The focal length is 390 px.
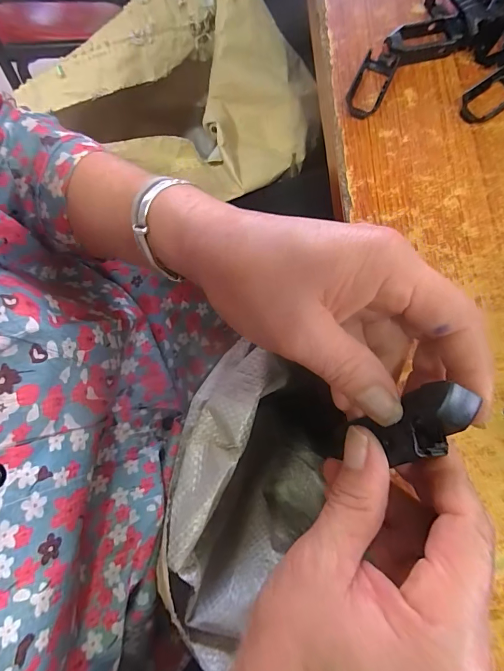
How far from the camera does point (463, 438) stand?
21.7cm

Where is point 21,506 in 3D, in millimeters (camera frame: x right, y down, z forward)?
(-111, 81, 195)

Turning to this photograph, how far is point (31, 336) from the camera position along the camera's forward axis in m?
0.203

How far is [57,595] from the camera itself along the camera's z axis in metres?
0.198

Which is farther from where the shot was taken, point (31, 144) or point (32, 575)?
point (31, 144)

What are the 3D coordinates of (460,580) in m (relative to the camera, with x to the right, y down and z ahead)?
(0.070, 0.082, 0.138)

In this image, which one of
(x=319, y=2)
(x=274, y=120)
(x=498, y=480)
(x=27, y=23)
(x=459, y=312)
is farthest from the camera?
(x=27, y=23)

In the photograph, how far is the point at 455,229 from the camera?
0.234 meters

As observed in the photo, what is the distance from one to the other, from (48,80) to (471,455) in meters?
0.470

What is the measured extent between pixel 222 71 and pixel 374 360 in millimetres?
407

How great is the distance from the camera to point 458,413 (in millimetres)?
154

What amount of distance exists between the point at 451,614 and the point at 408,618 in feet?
0.044

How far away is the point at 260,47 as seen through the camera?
0.413 metres

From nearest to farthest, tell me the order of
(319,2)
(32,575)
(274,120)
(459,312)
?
(459,312) → (32,575) → (319,2) → (274,120)

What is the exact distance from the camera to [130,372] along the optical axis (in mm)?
327

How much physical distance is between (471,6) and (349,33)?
77 millimetres

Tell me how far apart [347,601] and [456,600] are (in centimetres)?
3.6

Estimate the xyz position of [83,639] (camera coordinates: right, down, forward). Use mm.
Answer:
(-102, 182, 250)

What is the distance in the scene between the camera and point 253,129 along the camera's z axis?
43.1cm

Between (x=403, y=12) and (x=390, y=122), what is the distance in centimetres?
9.1

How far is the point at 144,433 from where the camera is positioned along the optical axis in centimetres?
32.2

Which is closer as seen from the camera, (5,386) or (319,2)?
(5,386)

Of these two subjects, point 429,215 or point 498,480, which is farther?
point 429,215
